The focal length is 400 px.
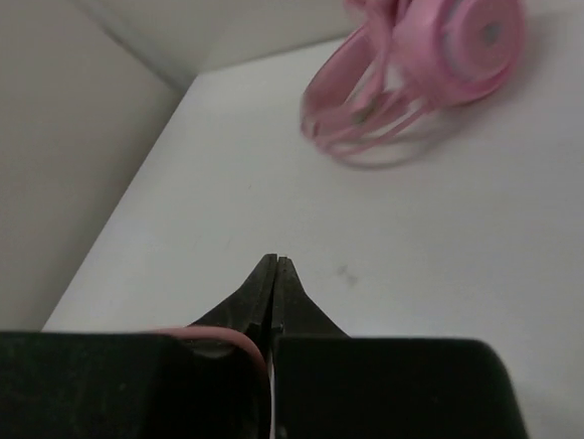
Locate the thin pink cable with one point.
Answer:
[215, 336]

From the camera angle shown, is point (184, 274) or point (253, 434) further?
point (184, 274)

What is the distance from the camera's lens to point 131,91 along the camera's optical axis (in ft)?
2.570

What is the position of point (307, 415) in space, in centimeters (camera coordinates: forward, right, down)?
(3.0, 0.1, 1.5)

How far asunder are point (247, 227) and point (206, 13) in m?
0.377

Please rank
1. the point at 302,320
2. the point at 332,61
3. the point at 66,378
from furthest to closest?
the point at 332,61
the point at 302,320
the point at 66,378

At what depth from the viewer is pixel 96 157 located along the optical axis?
0.753 metres

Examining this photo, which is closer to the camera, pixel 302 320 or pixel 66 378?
pixel 66 378

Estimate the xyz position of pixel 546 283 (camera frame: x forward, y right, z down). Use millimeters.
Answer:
(244, 159, 40)

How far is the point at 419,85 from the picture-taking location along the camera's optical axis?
307mm

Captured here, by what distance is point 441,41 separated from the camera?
29.3cm

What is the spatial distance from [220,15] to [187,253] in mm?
373

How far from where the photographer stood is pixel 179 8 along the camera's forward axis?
0.634 metres

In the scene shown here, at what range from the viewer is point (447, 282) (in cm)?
28.3

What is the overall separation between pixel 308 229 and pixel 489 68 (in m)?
0.208

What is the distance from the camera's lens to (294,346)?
33mm

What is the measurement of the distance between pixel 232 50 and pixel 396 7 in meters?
0.390

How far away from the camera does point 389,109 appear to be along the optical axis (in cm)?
32.3
